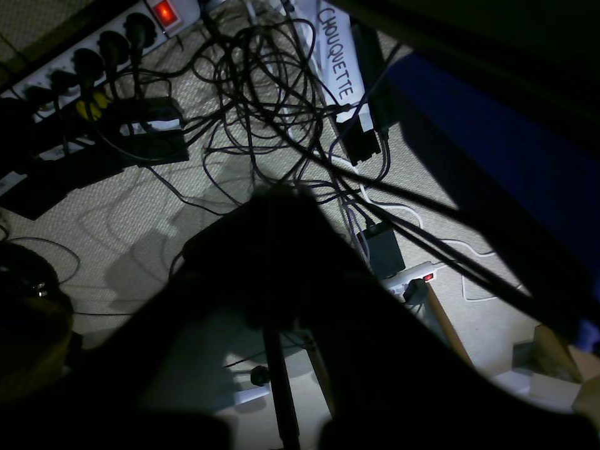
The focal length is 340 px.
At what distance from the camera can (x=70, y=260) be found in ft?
1.812

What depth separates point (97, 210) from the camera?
0.505m

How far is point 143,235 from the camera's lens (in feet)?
1.811

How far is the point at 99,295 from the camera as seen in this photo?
2.017 feet
